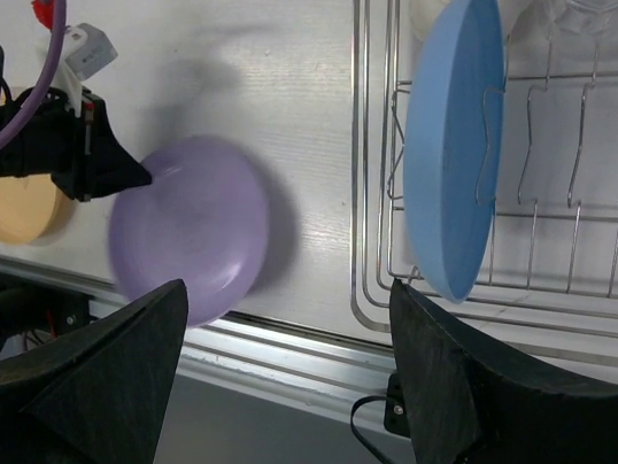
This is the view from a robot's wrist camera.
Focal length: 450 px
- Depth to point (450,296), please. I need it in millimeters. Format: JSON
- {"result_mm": 269}
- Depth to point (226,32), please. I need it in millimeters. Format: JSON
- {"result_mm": 460}
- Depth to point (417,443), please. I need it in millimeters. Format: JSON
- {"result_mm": 111}
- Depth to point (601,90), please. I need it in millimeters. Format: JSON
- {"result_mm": 356}
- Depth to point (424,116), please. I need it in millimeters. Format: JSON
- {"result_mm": 221}
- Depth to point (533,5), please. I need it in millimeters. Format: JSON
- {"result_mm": 361}
